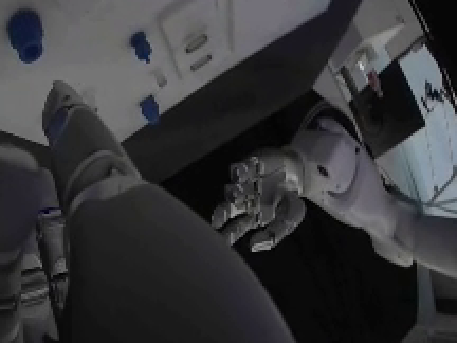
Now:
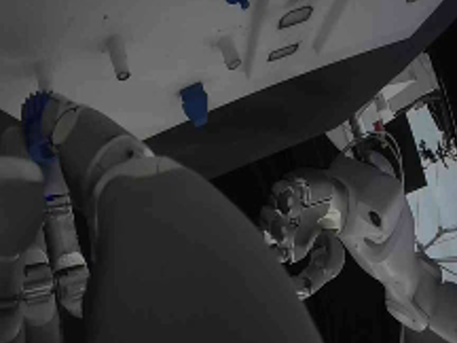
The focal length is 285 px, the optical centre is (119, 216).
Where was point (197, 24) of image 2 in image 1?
[133, 69]
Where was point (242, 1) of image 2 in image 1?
[146, 58]
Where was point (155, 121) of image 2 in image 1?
[128, 123]
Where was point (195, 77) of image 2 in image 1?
[147, 92]
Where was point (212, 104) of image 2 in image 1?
[162, 109]
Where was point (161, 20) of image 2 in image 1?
[110, 74]
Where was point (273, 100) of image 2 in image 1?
[222, 88]
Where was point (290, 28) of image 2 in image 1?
[197, 50]
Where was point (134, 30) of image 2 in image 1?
[96, 84]
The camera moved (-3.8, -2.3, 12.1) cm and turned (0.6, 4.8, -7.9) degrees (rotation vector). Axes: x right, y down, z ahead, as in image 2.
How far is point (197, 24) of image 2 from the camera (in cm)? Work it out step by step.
Same point in image 1: (133, 69)
Lens distortion: too large to triangulate
Depth by eye ~ 14.6 cm
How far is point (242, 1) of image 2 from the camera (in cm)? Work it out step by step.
Same point in image 1: (146, 58)
Lens distortion: too large to triangulate
Depth by eye ~ 10.7 cm
